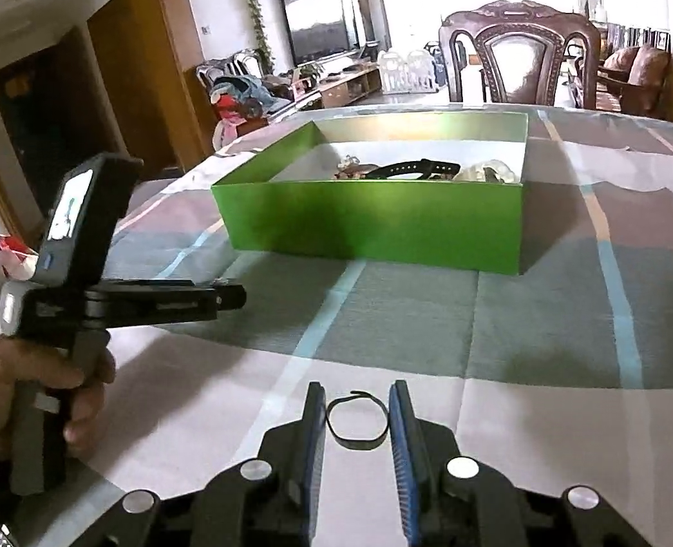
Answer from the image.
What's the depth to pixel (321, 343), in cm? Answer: Approximately 26.3 centimetres.
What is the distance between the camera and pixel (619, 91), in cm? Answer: Approximately 185.1 centimetres.
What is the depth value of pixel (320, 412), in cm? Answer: Approximately 10.0 centimetres.
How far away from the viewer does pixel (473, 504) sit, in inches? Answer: Approximately 2.4 inches.
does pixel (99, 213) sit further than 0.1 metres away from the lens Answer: Yep.
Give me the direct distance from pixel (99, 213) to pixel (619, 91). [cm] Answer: Approximately 278.0 centimetres.
